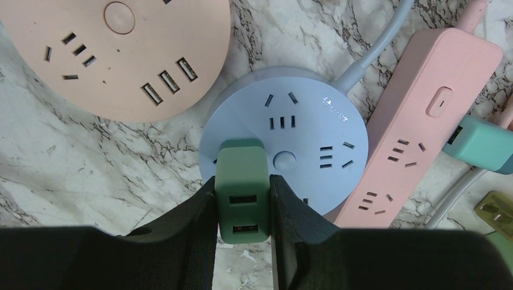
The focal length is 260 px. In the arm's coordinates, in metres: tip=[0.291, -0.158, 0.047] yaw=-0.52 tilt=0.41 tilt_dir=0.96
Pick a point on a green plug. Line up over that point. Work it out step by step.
Green plug: pixel (241, 159)
Where the gripper would land: (246, 180)
Error right in the picture: about -0.002 m
Error up in the picture: about 0.017 m
Picture right, in the arm's axes = (cos(yaw), sin(yaw)) = (cos(-0.52), sin(-0.52)) = (0.868, -0.497)
Picture up, in the arm's axes = (-sin(yaw), cos(yaw)) = (0.497, 0.868)
Move = error right * picture right + error up * picture up = -0.002 * (0.868, -0.497) + 0.017 * (0.497, 0.868) = (0.007, 0.016) m
Goal = tip + move = (0.291, -0.158) + (0.007, 0.016) = (0.298, -0.142) m
Distance to move = sqrt(0.007^2 + 0.016^2) = 0.017 m
Lined up already (within 0.02 m)? 0.017 < 0.02, so yes
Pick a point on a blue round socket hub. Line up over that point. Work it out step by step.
Blue round socket hub: pixel (303, 115)
Where the gripper would land: (246, 180)
Error right in the picture: about 0.034 m
Error up in the picture: about 0.031 m
Picture right, in the arm's axes = (cos(yaw), sin(yaw)) = (cos(-0.52), sin(-0.52)) = (0.868, -0.497)
Picture up, in the arm's axes = (-sin(yaw), cos(yaw)) = (0.497, 0.868)
Move = error right * picture right + error up * picture up = 0.034 * (0.868, -0.497) + 0.031 * (0.497, 0.868) = (0.045, 0.010) m
Goal = tip + move = (0.291, -0.158) + (0.045, 0.010) = (0.336, -0.148) m
Distance to move = sqrt(0.045^2 + 0.010^2) = 0.046 m
Lined up already (within 0.02 m)? 0.046 >= 0.02, so no
